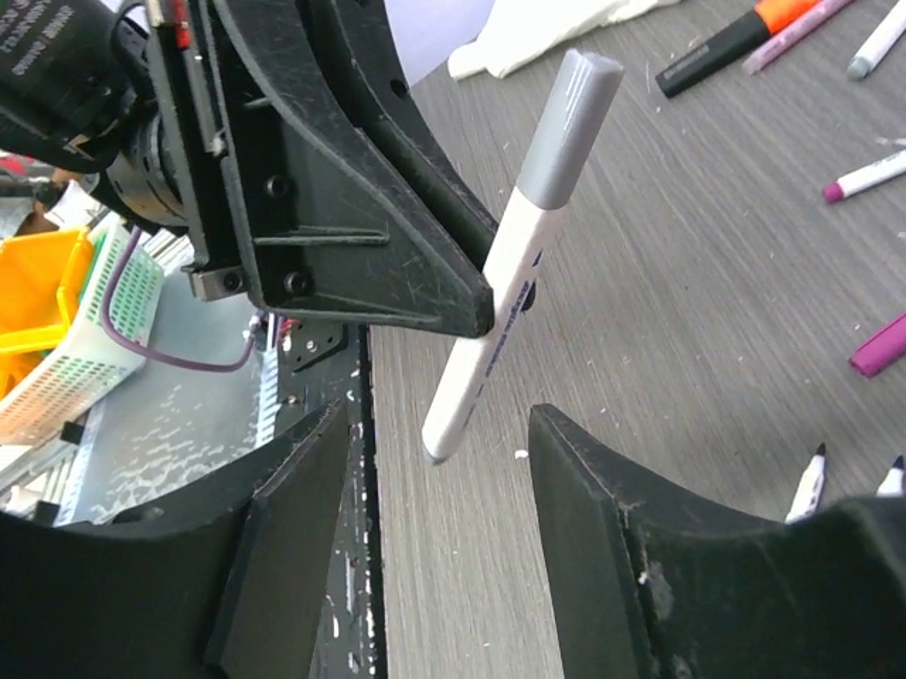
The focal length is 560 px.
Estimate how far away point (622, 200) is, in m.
0.393
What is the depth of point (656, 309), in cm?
33.6
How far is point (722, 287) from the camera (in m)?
0.317
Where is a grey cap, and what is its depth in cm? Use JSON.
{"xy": [586, 85], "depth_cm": 10.6}
